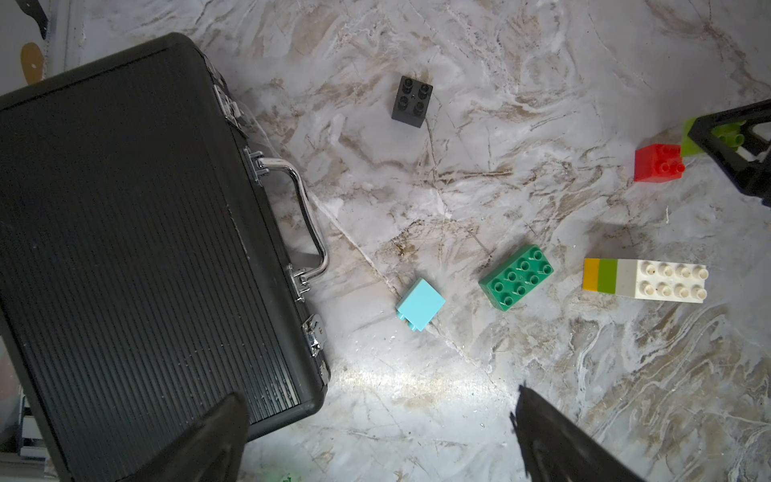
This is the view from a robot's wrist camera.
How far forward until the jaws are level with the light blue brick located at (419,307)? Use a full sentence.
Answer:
The light blue brick located at (419,307) lies ahead of the gripper tips, along the gripper axis, by 15.1 cm.
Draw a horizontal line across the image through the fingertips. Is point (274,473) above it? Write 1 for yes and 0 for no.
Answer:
0.
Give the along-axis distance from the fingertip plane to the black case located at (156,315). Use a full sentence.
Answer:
The along-axis distance from the fingertips to the black case located at (156,315) works out to 10.0 cm.
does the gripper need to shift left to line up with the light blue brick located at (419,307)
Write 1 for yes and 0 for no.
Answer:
0
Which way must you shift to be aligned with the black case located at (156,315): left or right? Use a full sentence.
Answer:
The black case located at (156,315) is positioned to the gripper's left.
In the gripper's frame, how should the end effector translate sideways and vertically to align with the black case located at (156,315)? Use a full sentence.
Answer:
Aligning the claw with the black case located at (156,315) in gripper coordinates takes 16.9 cm to the left and 4.5 cm down.
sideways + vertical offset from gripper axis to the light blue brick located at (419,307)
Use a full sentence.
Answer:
To line the gripper up with the light blue brick located at (419,307) in its own frame, it should move 3.7 cm to the right and 7.8 cm down.
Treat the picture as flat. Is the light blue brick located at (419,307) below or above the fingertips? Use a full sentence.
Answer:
In the picture, the light blue brick located at (419,307) is above the fingertips.
